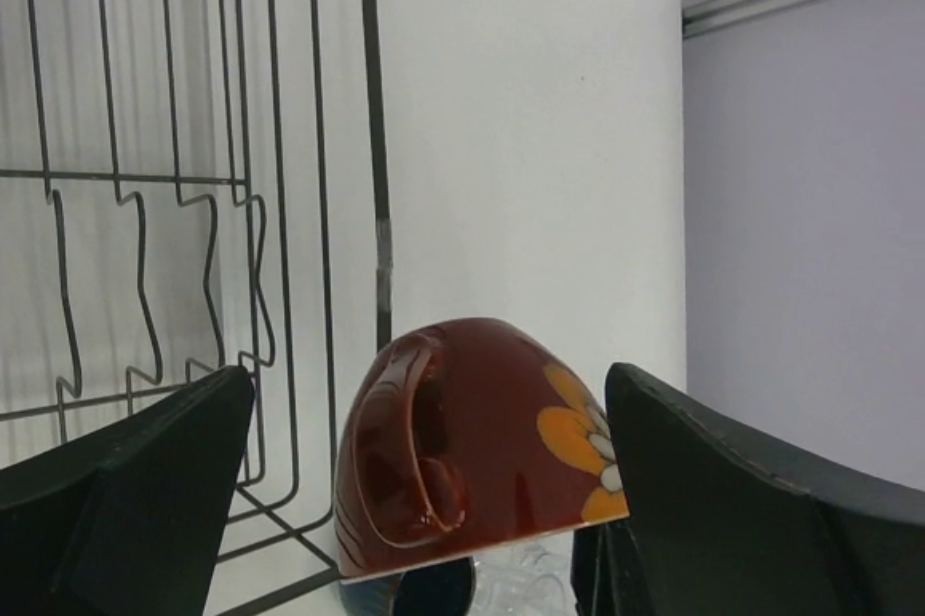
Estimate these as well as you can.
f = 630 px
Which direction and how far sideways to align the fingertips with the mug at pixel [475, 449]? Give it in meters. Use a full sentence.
The horizontal offset in the image from the tool tip to the mug at pixel [475, 449] is 0.015 m right.
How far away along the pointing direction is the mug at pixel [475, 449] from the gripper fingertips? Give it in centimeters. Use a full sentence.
The axial distance from the jaws to the mug at pixel [475, 449] is 0.6 cm.
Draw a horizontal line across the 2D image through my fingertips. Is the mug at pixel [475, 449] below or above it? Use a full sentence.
The mug at pixel [475, 449] appears below the fingertips in the 2D image.
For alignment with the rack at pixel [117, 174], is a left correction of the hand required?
yes
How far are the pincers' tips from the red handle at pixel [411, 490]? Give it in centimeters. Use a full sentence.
From the end effector fingertips to the red handle at pixel [411, 490] it is 4.3 cm.
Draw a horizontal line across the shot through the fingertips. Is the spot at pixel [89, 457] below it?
Yes.
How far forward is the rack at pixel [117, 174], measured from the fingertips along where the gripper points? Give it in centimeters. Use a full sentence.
Only counting the approach direction, the rack at pixel [117, 174] is forward of the fingertip plane by 17.5 cm.
